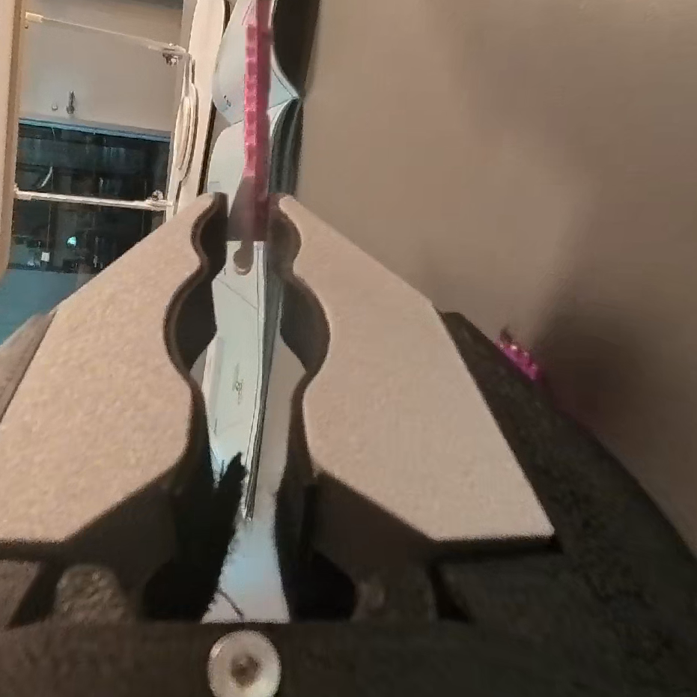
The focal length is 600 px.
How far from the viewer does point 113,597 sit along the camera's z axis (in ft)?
0.195

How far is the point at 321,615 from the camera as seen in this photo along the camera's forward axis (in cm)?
19.8

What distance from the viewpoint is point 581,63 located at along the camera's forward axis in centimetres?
11.7

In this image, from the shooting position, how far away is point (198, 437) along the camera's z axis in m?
0.076

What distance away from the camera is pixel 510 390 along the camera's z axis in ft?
0.292

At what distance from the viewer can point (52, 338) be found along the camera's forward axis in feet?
0.279

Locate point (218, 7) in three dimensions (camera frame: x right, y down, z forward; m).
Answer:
(-0.097, -0.252, 0.400)

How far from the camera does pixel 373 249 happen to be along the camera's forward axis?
190 millimetres

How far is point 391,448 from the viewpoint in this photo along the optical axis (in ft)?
0.257

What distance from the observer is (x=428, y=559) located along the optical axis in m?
0.069
